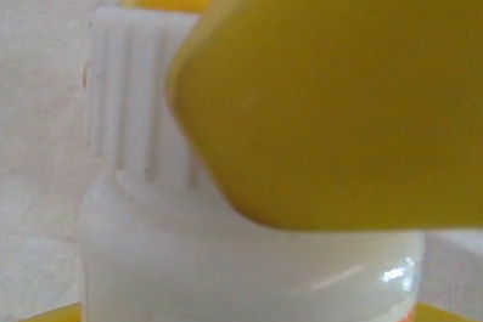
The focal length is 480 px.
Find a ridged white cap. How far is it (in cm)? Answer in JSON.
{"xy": [133, 130], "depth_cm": 5.0}
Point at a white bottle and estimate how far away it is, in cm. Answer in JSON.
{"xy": [225, 321], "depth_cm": 5.0}
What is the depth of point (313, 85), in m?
0.035
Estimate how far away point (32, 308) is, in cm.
30.3
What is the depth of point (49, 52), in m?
0.437
